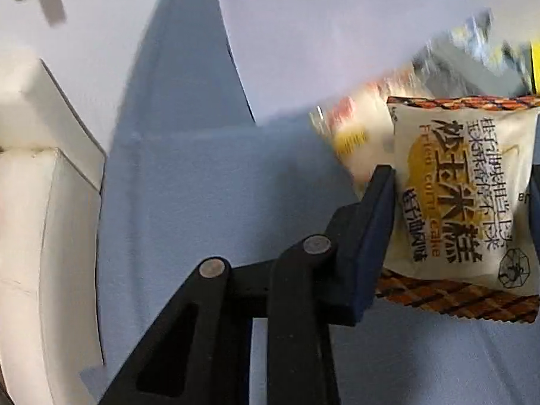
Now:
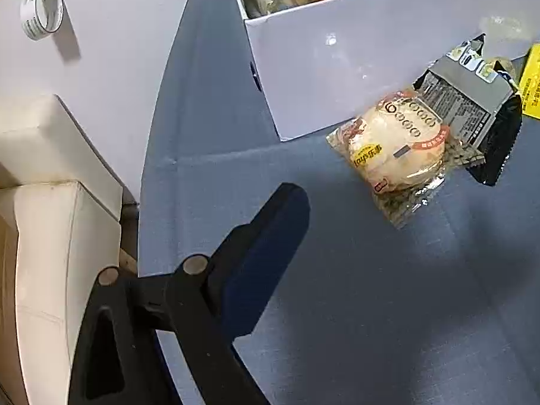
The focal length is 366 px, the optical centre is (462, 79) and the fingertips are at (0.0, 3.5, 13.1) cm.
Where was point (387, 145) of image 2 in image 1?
[375, 133]
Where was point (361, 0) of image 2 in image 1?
out of view
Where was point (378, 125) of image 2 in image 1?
[367, 109]
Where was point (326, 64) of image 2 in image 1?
[311, 38]
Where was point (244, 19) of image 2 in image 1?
out of view
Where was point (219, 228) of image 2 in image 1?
[181, 213]
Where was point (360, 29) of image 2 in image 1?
[353, 3]
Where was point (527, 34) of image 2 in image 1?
[538, 19]
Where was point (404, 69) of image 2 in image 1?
[401, 47]
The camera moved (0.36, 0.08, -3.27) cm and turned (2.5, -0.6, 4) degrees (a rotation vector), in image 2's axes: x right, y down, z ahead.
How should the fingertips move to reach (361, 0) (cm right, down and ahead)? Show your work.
Same point in image 1: out of view, so can't triangulate
Estimated depth ≈ 22.9 cm
Right of the camera ≈ -6.6 cm
Down from the camera ≈ -5.2 cm
From the fingertips = (right, down, depth) - fingertips = (-6.6, -5.2, 22.9) - (0.0, 3.5, 13.1) = (-6.6, -8.7, 9.8) cm
Is that point where the fingertips would close? no
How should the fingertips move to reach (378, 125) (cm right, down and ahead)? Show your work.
Same point in image 1: (367, 109)
Lens distortion: small
Without the rotation = (367, 109) rotated by (-2.5, 0.6, -4) degrees = (374, 131)
Disparity in y = 131 - 125 = 6 px, too small to triangulate
Estimated depth ≈ 26.9 cm
Right of the camera ≈ -6.3 cm
Down from the camera ≈ 3.5 cm
From the fingertips = (right, down, depth) - fingertips = (-6.3, 3.5, 26.9) - (0.0, 3.5, 13.1) = (-6.3, 0.0, 13.8) cm
Is that point where the fingertips would close? no
